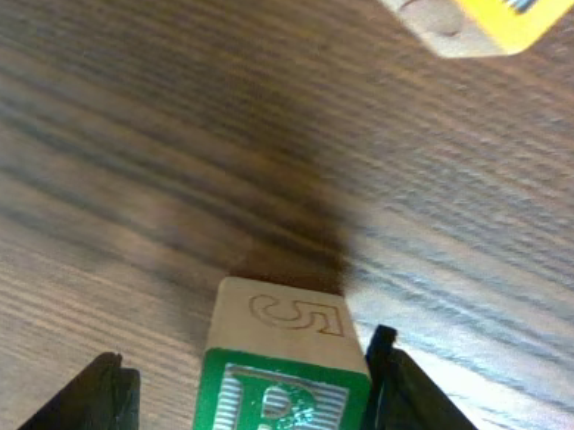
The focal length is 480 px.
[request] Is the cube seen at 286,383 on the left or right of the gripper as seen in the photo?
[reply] right
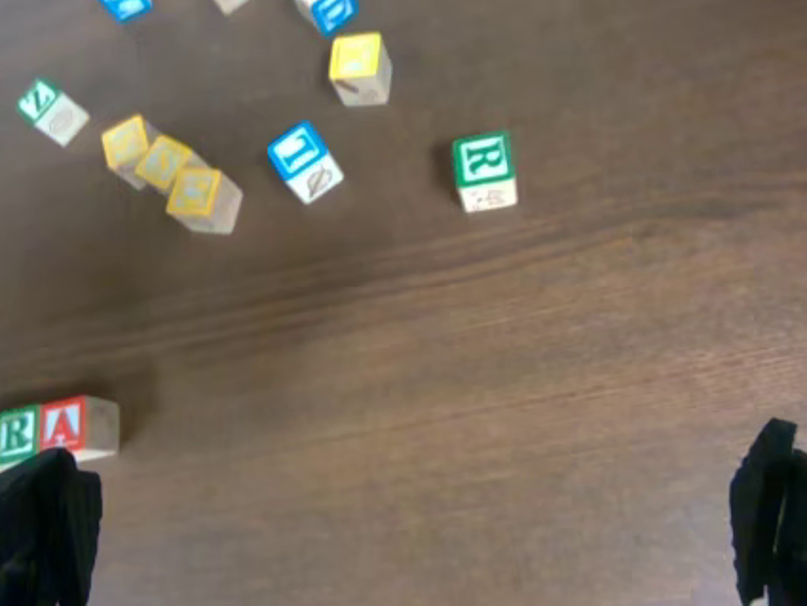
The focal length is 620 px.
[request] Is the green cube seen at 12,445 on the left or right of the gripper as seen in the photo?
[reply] left
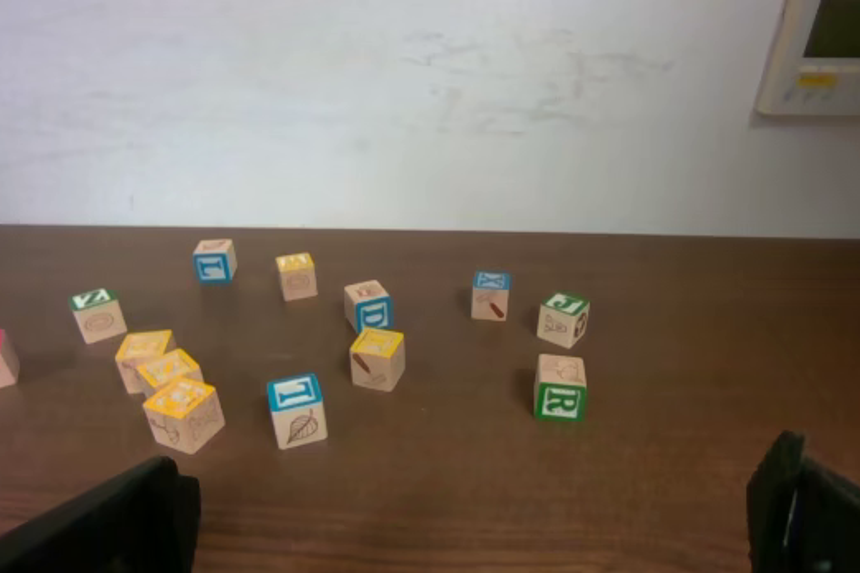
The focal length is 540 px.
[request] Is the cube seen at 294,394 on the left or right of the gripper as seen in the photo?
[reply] left
